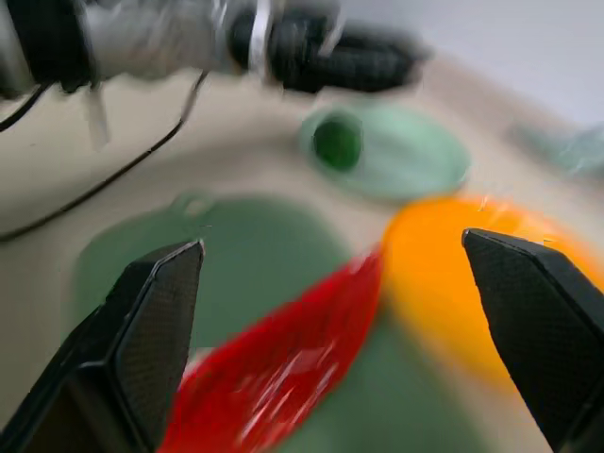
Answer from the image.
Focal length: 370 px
Seen from the camera, the ball at pixel 337,140 lies at a depth of 398 millimetres.
The wedge at pixel 282,369 lies at roughly 192 millimetres from the camera.
Of the surface at 517,142 and the surface at 395,77, the one sitting further away is the surface at 517,142.
From where the picture was taken, the surface at 312,360 is about 199 millimetres away.
In the real scene, the ball at pixel 337,140 and the surface at 395,77 are separated by 131 millimetres, point to point.
Of the pair the surface at 185,346 and the surface at 343,61, the one farther out is the surface at 343,61.
In the comparison between the surface at 37,62 and the surface at 521,359, the closer to the camera is the surface at 521,359.
